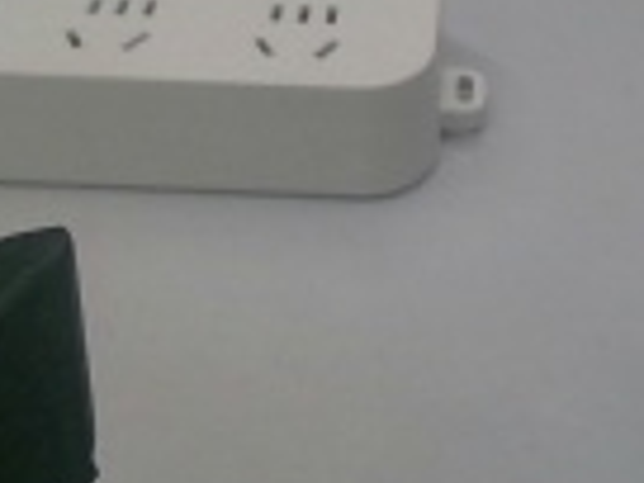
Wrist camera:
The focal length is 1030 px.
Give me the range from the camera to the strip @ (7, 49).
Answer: 23.0 cm
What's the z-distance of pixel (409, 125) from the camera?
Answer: 22.7 cm
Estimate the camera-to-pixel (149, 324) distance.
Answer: 21.4 cm
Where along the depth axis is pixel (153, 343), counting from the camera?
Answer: 21.0 cm
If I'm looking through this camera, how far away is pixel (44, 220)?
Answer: 23.8 cm
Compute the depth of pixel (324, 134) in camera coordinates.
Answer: 22.6 cm
